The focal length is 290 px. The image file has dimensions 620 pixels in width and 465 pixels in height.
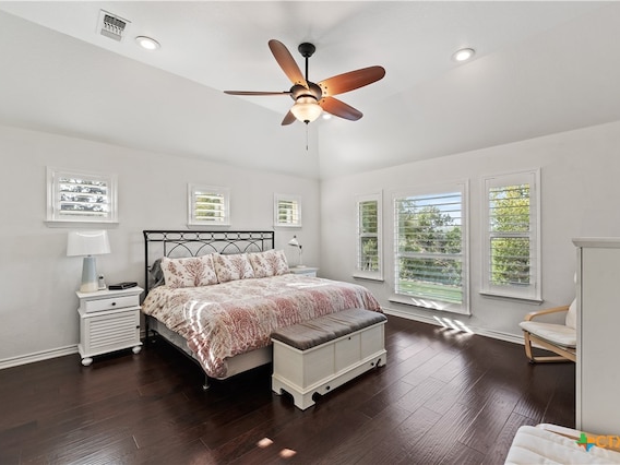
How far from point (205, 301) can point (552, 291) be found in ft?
13.1

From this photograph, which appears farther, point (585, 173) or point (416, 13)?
point (585, 173)

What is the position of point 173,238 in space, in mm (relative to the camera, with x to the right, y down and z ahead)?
(-2033, 90, 4409)

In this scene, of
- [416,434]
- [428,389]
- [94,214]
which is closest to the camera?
[416,434]

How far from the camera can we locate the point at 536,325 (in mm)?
2986

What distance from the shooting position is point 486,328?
3932 millimetres

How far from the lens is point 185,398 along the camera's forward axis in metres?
2.54

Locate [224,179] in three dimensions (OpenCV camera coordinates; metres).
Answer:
(-1.43, -0.89, 4.94)

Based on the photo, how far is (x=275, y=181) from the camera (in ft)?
18.5

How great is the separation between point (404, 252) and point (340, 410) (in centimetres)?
311

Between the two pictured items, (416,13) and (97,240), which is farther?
(97,240)

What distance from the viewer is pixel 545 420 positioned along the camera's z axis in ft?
7.01

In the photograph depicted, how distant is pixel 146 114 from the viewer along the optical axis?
365 cm

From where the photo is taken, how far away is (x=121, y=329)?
3.46 meters

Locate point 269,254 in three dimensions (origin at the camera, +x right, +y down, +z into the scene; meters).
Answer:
(-0.67, 0.37, 4.84)

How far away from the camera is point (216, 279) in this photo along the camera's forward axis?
13.3ft

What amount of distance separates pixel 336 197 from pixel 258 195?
65.6 inches

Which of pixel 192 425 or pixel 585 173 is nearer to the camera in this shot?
pixel 192 425

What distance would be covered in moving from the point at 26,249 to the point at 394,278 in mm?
4966

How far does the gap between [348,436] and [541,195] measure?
11.4 ft

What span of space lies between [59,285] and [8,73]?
222cm

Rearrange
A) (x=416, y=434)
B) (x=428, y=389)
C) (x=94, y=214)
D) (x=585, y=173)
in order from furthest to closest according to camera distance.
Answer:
(x=94, y=214)
(x=585, y=173)
(x=428, y=389)
(x=416, y=434)

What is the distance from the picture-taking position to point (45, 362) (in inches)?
130
